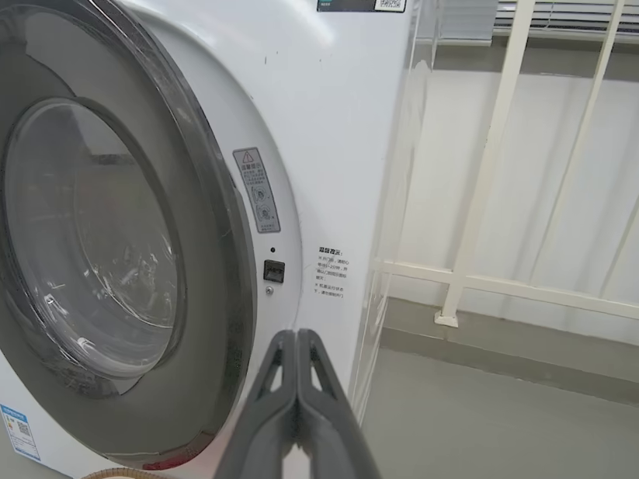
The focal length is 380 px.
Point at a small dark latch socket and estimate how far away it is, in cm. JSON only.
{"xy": [274, 270], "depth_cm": 38.9}
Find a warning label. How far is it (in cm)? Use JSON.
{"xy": [255, 192], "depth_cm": 37.0}
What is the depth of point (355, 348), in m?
0.371
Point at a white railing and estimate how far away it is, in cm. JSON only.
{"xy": [525, 286], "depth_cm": 103.1}
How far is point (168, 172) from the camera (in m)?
0.299
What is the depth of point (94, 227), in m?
0.500
